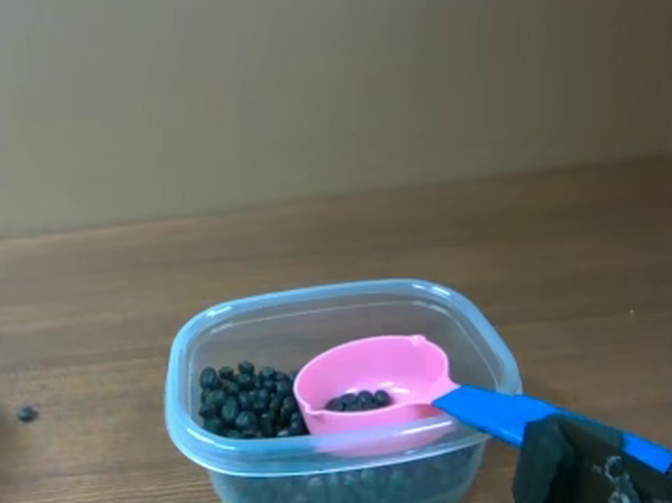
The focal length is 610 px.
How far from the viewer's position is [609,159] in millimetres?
691

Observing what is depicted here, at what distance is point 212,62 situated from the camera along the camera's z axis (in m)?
0.555

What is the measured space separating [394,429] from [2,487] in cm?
22.2

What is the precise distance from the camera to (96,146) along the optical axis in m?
0.569

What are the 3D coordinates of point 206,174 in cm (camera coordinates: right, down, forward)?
(-13.3, -7.8, 60.7)

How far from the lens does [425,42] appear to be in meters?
0.588

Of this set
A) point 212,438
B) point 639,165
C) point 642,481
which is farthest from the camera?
point 639,165

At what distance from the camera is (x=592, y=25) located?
2.017ft

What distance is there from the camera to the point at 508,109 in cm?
63.9

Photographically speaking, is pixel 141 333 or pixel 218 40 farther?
pixel 218 40

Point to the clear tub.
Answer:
(266, 468)

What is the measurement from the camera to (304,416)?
0.304 meters

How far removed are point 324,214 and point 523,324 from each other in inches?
9.26

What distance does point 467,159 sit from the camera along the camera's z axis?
2.155ft

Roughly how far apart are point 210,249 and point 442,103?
27.3 centimetres

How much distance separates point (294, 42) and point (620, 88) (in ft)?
1.102

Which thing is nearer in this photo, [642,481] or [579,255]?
[642,481]

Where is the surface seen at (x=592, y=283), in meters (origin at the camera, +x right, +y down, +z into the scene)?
(0.186, 0.023, 0.482)
